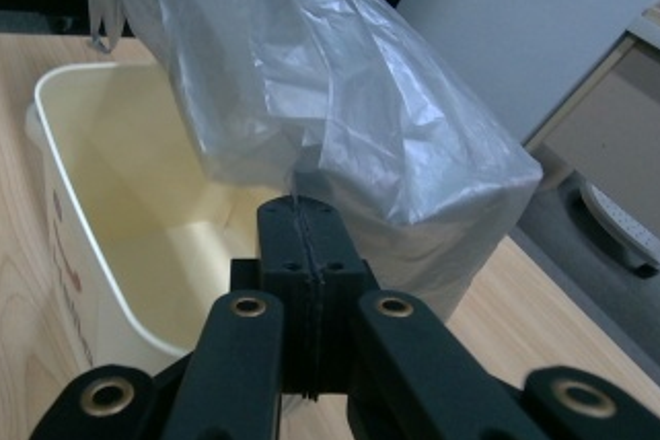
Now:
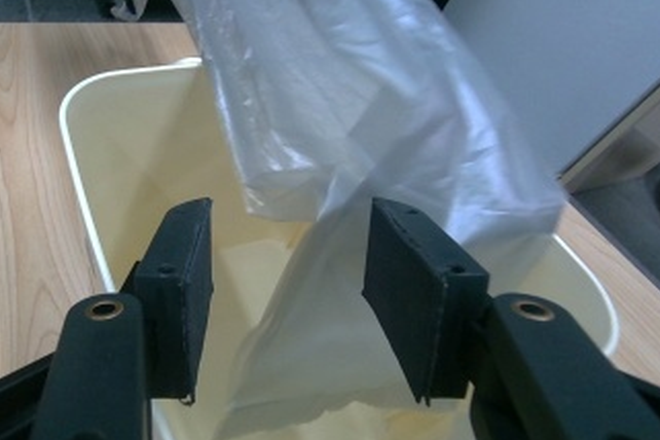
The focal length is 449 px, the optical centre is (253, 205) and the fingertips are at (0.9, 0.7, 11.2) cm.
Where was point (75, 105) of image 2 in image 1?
[46, 90]
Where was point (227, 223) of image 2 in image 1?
[172, 204]
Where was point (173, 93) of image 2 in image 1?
[127, 86]
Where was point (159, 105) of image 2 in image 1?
[115, 95]
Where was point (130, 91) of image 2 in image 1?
[90, 82]
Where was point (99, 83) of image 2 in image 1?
[65, 74]
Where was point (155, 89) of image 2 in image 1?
[111, 82]
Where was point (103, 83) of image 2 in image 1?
[69, 74]
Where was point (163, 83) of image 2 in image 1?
[119, 77]
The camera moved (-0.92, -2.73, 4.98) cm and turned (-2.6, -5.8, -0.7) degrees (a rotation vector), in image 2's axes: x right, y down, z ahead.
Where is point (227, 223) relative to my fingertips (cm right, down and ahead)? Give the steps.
In image 1: (172, 204)
Lens distortion: small
Corrected for the turn = (172, 204) rotated by (2.6, 5.8, 0.7) degrees = (218, 183)
Shift in y = 183 − 223 = -40 px
Pixels from centre = 183 − 205 = -22 px
Depth = (focal length × move down − pixels from centre × move ahead) / shift = (449 × (-2.73) − (-22) × 4.98) / (-40) = (-1225.77 − (-109.56)) / (-40) = -1116.21 / (-40) = 27.9 cm
Right of the camera = (x − centre x) × depth / focal length = (227 − 253) × 27.9 / 449 = -1.6 cm
Down from the camera = (y − centre y) × depth / focal length = (223 − 205) × 27.9 / 449 = 1.1 cm
From the fingertips = (right, down, depth) − fingertips = (-1.6, 1.1, 27.9) − (0.9, 0.7, 11.2) = (-2.5, 0.4, 16.7) cm
If I closed now, would that point be between the fingertips? no
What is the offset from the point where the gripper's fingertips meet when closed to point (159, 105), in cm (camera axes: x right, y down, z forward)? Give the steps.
In image 1: (115, 95)
Lens distortion: small
Corrected for the turn = (115, 95) rotated by (2.6, 5.8, 0.7) degrees = (164, 75)
Shift in y = 75 − 105 = -30 px
Pixels from centre = 75 − 205 = -130 px
Depth = (focal length × move down − pixels from centre × move ahead) / shift = (449 × (-2.73) − (-130) × 4.98) / (-30) = (-1225.77 − (-647.4)) / (-30) = -578.37 / (-30) = 19.3 cm
Right of the camera = (x − centre x) × depth / focal length = (159 − 253) × 19.3 / 449 = -4.0 cm
Down from the camera = (y − centre y) × depth / focal length = (105 − 205) × 19.3 / 449 = -4.3 cm
From the fingertips = (right, down, depth) − fingertips = (-4.0, -4.3, 19.3) − (0.9, 0.7, 11.2) = (-4.9, -5.0, 8.1) cm
If I closed now, would that point be between the fingertips? no
